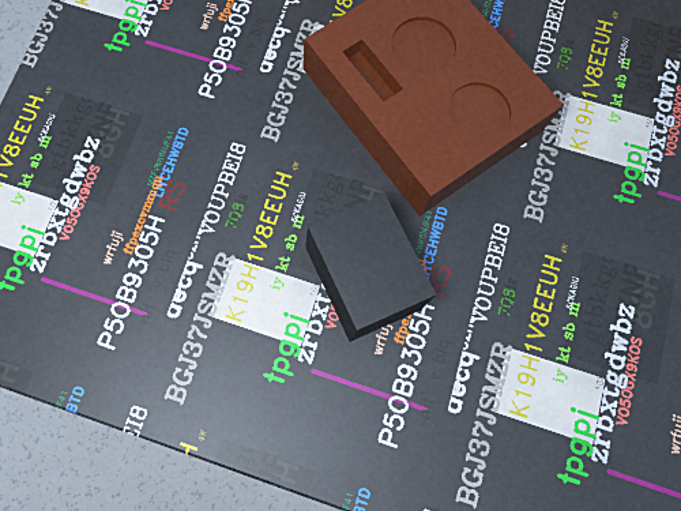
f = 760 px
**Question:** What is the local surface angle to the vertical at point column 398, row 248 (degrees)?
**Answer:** 90°

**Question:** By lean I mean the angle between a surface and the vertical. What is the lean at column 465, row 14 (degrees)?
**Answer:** 90°

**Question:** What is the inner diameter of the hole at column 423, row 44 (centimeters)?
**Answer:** 4.8 cm

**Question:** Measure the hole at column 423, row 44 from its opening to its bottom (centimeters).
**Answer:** 0.5 cm

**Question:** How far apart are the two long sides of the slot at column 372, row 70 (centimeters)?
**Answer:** 1.8 cm

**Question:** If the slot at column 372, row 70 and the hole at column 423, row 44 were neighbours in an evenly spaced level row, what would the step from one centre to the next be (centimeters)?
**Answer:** 4.4 cm

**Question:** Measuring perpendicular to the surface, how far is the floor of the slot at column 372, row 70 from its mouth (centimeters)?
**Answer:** 1.8 cm

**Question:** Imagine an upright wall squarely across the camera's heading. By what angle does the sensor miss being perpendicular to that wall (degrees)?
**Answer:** 15°

